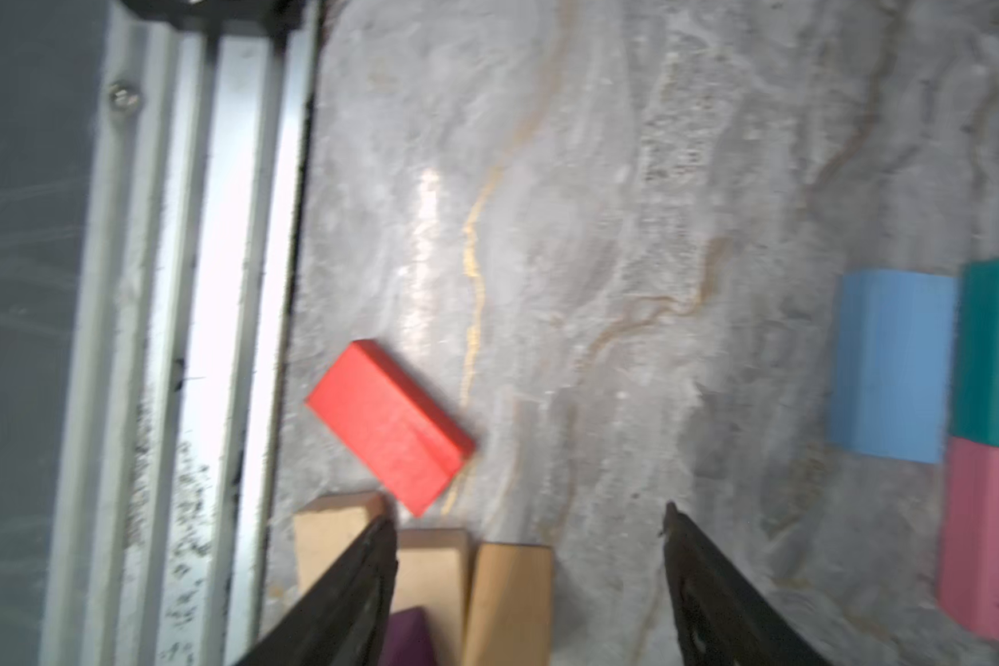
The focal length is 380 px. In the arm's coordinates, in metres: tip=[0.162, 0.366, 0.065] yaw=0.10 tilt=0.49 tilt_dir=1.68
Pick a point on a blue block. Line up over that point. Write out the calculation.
Blue block: pixel (889, 362)
Going straight down, the gripper lands at: (535, 460)
Error right in the picture ≈ 0.122 m
Error up in the picture ≈ 0.038 m
Picture right, in the arm's axes = (cos(yaw), sin(yaw)) = (cos(0.10), sin(0.10)) = (0.995, 0.100)
Picture up, in the arm's axes = (-sin(yaw), cos(yaw)) = (-0.100, 0.995)
Move = error right × picture right + error up × picture up = 0.122 × (0.995, 0.100) + 0.038 × (-0.100, 0.995) = (0.118, 0.050) m
New position = tip + move = (0.162, 0.366) + (0.118, 0.050) = (0.280, 0.416) m
Length of the move = √(0.118² + 0.050²) = 0.128 m
Lined up before moving (within 0.02 m)? 0.128 ≥ 0.02, so no
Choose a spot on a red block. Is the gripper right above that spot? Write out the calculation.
Red block: pixel (389, 422)
Going straight down, the gripper lands at: (535, 460)
Error right in the picture ≈ -0.053 m
Error up in the picture ≈ 0.016 m
Picture right, in the arm's axes = (cos(yaw), sin(yaw)) = (cos(0.10), sin(0.10)) = (0.995, 0.100)
Picture up, in the arm's axes = (-sin(yaw), cos(yaw)) = (-0.100, 0.995)
Move = error right × picture right + error up × picture up = -0.053 × (0.995, 0.100) + 0.016 × (-0.100, 0.995) = (-0.054, 0.011) m
New position = tip + move = (0.162, 0.366) + (-0.054, 0.011) = (0.108, 0.377) m
Length of the move = √((-0.054)² + 0.011²) = 0.055 m
Lined up (within 0.02 m)? 0.055 ≥ 0.02, so no
